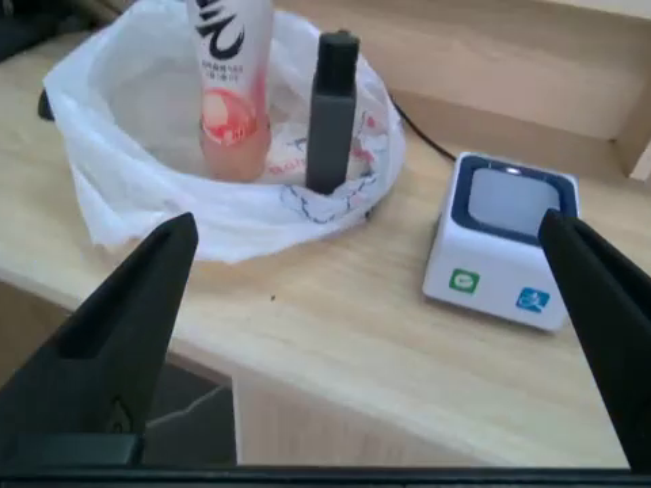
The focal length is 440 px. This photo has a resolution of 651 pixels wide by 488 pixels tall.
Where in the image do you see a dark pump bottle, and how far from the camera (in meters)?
(330, 115), 0.337 meters

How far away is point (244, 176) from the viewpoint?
40.6 cm

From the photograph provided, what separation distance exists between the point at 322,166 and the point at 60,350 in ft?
0.991

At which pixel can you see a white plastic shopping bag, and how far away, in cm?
[139, 161], 32.8 cm

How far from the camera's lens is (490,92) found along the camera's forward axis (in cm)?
59.8

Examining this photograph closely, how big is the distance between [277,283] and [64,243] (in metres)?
0.164

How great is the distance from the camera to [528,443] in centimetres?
24.7

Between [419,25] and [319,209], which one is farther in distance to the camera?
[419,25]

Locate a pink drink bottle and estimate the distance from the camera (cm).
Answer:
(229, 75), 34.7 cm

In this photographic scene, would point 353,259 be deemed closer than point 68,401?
No

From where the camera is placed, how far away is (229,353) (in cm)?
27.5

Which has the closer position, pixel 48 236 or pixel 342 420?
pixel 342 420

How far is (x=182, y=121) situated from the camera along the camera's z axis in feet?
1.481

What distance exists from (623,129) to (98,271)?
610mm

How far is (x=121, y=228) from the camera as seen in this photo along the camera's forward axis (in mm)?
298

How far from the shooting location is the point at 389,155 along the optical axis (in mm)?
398

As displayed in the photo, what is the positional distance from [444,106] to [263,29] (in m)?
0.346

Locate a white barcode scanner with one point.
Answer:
(502,244)

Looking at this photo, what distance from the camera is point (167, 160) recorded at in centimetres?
41.5

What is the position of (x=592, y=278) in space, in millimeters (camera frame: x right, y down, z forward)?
(60, 8, 97)

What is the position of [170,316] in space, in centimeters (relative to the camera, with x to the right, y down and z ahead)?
(-3.6, 1.7, 10.5)
